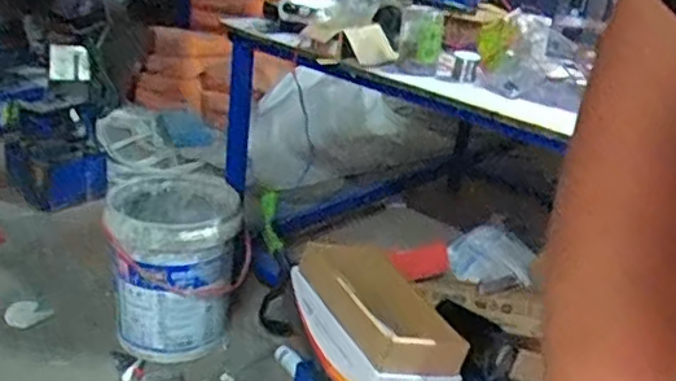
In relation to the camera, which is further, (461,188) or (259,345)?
(461,188)

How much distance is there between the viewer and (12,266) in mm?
2141

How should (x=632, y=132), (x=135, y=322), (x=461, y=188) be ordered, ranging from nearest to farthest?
1. (x=632, y=132)
2. (x=135, y=322)
3. (x=461, y=188)

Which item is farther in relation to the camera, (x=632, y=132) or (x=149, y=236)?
(x=149, y=236)

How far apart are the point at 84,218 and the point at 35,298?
0.403m

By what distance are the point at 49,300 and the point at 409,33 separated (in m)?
1.181

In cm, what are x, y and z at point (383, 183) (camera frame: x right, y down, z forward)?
(16.5, -2.6, 268.2)

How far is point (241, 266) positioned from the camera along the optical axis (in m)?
1.771

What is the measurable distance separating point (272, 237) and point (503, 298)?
2.044ft

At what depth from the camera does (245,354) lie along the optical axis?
175.7 centimetres

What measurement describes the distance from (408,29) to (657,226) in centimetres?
125.8

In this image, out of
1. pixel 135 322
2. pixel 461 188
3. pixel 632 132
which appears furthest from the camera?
pixel 461 188

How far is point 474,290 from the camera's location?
172.4 cm

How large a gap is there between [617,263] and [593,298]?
1.9 centimetres

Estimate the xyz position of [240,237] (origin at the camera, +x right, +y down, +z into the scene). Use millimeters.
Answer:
(-231, 112, 1769)

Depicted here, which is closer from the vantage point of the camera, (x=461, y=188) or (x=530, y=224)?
(x=530, y=224)

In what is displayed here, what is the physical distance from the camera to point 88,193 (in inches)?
109.27

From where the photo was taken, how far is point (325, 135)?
2.968 metres

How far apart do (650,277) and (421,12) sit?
1289 mm

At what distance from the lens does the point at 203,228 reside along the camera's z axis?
1646mm

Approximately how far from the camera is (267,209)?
2040 millimetres

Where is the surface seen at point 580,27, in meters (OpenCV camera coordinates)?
(0.456, -0.305, 1.407)

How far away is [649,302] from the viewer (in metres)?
0.316
